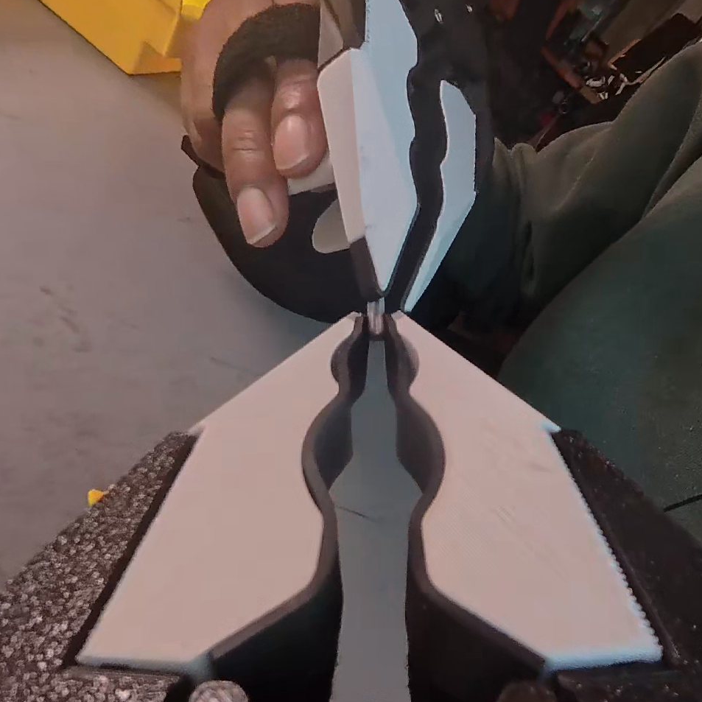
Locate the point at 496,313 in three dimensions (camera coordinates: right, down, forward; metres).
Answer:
(0.109, -0.027, 0.429)

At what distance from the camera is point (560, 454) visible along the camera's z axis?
90 millimetres

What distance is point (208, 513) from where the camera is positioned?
3.22 inches

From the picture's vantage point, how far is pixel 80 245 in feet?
0.829

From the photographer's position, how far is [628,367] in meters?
0.252

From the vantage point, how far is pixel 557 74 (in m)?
3.778

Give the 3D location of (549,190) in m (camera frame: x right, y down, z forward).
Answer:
(0.133, -0.105, 0.391)

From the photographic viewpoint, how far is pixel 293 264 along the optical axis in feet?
1.002

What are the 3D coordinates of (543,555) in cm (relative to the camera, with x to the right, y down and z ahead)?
(2.5, 2.6, 7.3)

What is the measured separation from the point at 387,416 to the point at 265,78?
0.532ft

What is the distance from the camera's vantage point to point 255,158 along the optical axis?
0.182 meters

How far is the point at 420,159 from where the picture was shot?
18.6cm

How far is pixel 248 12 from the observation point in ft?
0.684
